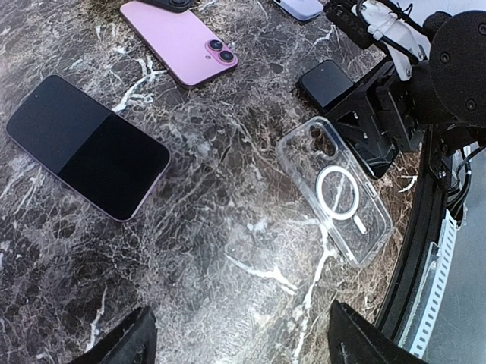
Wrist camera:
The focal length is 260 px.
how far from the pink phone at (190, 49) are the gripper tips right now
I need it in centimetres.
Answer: Estimated at 24.1 centimetres.
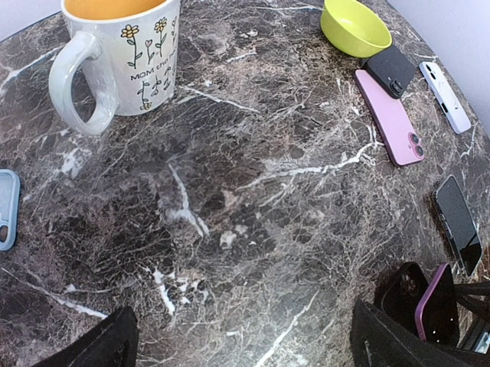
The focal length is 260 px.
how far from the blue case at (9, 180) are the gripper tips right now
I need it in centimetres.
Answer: Estimated at 24.4 centimetres.
